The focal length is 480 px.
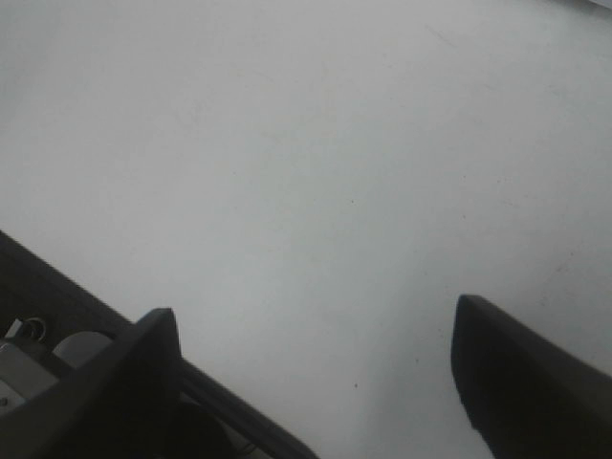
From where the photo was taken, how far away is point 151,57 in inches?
13.75

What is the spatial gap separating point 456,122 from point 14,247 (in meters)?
0.31

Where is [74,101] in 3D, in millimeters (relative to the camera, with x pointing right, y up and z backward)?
(-169, 80, -352)

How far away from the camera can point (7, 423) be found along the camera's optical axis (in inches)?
2.52

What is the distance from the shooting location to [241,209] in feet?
1.03

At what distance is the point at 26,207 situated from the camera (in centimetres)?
33.9

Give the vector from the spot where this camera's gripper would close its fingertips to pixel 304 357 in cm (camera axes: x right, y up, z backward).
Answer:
(-0.1, -5.6, -16.8)

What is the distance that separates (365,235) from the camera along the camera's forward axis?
0.976ft

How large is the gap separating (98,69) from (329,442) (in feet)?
0.98

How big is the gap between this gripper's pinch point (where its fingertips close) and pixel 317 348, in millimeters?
175

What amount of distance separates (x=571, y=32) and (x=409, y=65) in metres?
0.10

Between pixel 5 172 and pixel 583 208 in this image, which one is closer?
pixel 583 208

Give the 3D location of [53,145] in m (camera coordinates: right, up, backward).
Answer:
(-0.182, 0.047, -0.347)

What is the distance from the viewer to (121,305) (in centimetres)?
31.2

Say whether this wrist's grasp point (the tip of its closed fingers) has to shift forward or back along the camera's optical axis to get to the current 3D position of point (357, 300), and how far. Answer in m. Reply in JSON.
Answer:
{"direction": "forward", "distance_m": 0.170}

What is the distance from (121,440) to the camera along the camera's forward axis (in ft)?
0.30

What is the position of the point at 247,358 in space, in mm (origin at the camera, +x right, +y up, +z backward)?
(-36, -90, -293)

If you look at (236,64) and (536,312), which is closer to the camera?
(536,312)

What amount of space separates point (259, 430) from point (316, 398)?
0.04 meters

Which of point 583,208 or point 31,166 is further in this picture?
point 31,166

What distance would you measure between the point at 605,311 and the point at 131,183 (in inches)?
11.95

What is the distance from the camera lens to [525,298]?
0.28m

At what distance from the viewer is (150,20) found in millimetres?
356

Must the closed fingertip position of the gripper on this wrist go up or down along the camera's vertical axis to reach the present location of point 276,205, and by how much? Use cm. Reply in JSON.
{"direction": "up", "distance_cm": 3.5}

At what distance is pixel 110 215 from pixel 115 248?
0.02 meters
